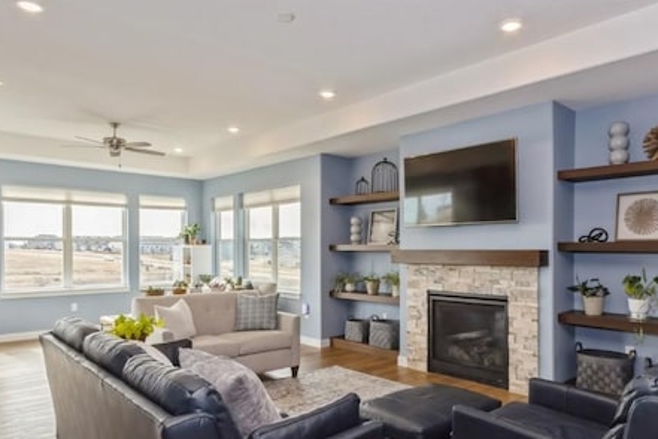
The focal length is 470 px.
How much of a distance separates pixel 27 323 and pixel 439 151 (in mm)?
6686

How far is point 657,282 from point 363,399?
109 inches

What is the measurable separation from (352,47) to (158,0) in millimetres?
1438

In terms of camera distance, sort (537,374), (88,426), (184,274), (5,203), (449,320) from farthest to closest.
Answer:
(184,274) → (5,203) → (449,320) → (537,374) → (88,426)

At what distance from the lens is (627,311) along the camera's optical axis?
13.5 feet

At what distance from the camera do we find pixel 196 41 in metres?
3.82

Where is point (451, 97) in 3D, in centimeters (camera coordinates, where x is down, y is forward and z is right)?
(-112, 438, 114)

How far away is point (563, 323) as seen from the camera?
4203 mm

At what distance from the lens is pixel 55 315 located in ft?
25.5

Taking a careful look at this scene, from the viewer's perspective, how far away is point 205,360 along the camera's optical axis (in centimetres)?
218

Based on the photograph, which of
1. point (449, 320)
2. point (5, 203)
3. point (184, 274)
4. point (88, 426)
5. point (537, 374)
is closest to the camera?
point (88, 426)

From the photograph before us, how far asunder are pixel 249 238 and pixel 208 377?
629 centimetres

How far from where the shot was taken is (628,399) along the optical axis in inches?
68.9

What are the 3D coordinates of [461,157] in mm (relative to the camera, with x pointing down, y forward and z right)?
(-640, 4885, 1393)

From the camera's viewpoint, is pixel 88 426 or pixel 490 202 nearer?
pixel 88 426

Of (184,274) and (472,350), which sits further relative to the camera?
(184,274)

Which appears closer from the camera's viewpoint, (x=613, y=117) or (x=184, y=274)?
(x=613, y=117)

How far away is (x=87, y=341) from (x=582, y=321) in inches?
153

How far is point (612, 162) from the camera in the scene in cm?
412

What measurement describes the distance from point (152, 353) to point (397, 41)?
2829 mm

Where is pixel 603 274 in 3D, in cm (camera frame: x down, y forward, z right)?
(52, 431, 262)

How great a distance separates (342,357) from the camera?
5.94 meters

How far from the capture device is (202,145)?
25.6 feet
